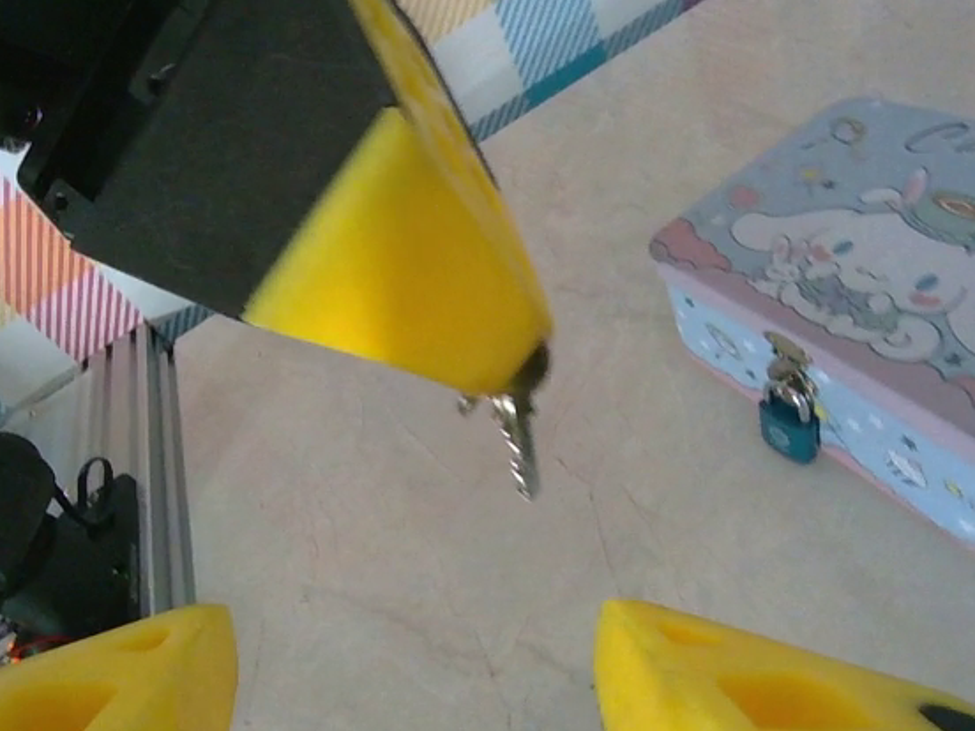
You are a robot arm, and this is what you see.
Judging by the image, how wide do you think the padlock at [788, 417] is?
Somewhere near 22 millimetres.
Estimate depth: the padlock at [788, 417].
Somewhere near 294 millimetres.
